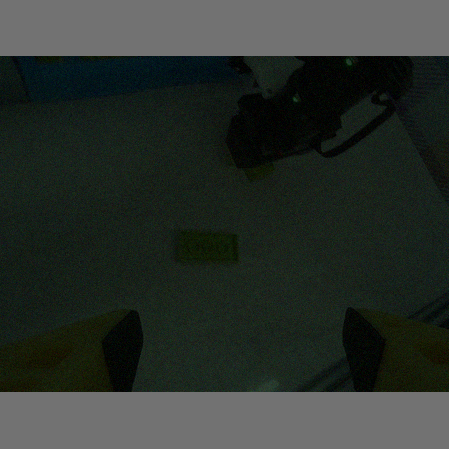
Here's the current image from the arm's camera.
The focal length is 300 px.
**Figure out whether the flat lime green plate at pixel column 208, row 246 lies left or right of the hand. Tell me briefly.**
Left for the flat lime green plate at pixel column 208, row 246.

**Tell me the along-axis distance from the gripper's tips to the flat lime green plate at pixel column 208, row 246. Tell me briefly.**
Something like 198 mm.

